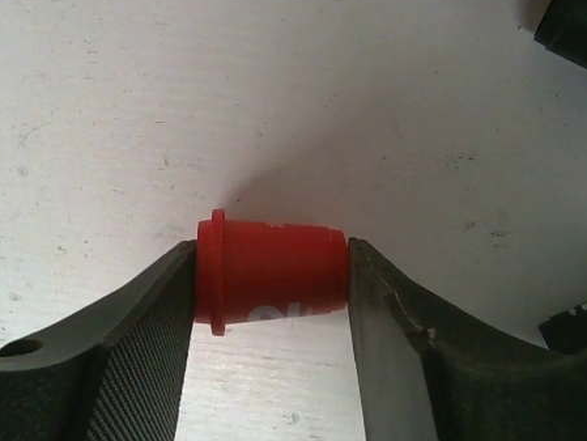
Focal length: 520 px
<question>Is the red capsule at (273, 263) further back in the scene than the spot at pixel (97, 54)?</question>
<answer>No</answer>
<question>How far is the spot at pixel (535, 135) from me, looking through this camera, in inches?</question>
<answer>About 6.2 inches</answer>
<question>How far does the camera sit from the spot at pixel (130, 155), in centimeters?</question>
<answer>About 16.7 centimeters</answer>
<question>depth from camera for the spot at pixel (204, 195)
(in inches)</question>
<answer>About 6.6 inches</answer>
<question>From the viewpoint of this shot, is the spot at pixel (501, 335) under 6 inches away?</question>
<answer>Yes</answer>
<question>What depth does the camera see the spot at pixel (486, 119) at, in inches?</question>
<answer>About 6.2 inches</answer>
